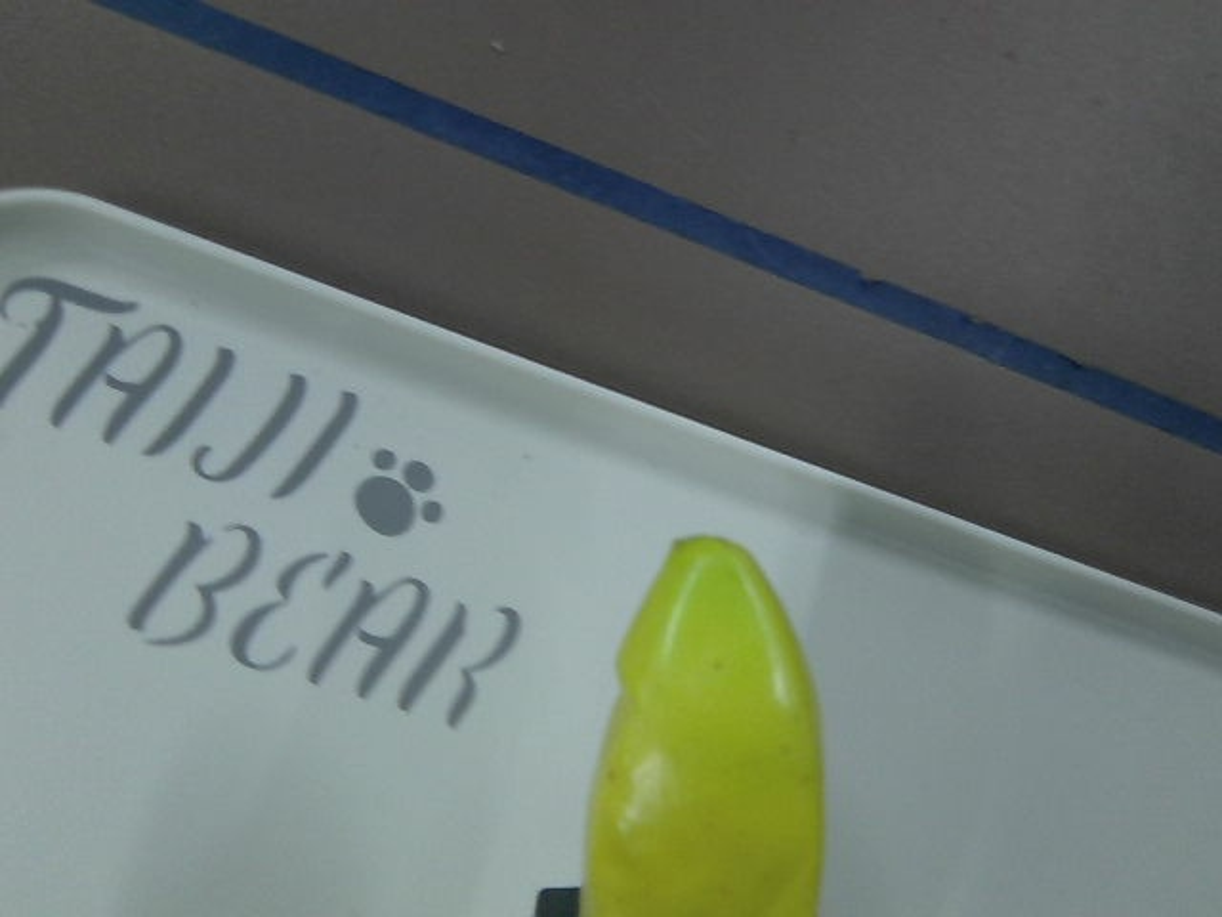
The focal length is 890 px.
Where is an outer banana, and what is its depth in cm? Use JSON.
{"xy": [707, 812], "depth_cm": 13.2}
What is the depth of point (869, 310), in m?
0.232
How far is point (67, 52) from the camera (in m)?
0.202
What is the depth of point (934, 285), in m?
0.236
